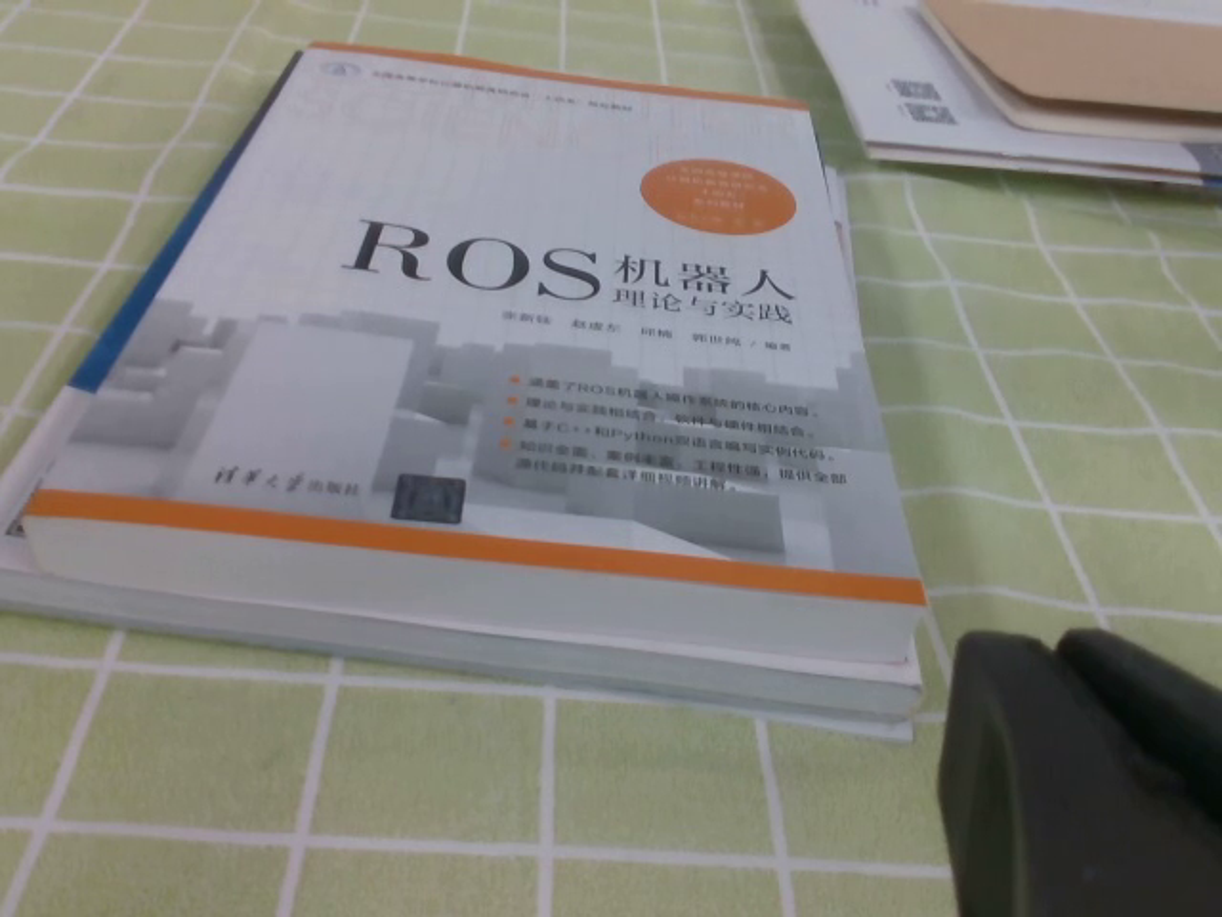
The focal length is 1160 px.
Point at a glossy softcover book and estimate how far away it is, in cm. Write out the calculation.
Pixel: (573, 327)
Endpoints: (119, 315), (880, 426)
Apparent span = sqrt((880 - 119)^2 + (426 - 315)^2) = 769 px
Physical span ≈ 19.7 cm
Distance from the camera = focal length * physical span / apparent span = 1160 * 19.7 / 769 = 29.7 cm
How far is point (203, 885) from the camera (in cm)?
21.9
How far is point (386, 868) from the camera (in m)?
0.22
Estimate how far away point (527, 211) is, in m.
0.35
